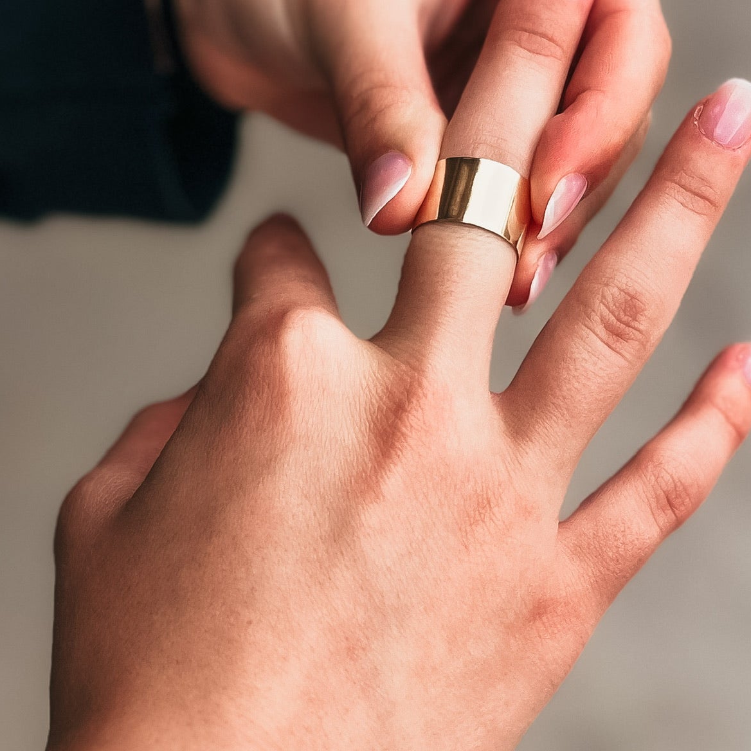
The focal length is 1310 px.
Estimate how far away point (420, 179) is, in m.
0.26
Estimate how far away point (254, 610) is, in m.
0.23
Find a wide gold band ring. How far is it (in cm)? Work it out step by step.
Pixel: (479, 197)
Opposite edges: (430, 185), (530, 210)
Apparent span = sqrt((530 - 430)**2 + (210 - 185)**2) = 103 px
Real span ~ 2.0 cm
Distance = focal length * real span / apparent span = 1310 * 2.0 / 103 = 25.4 cm
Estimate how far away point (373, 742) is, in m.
0.23
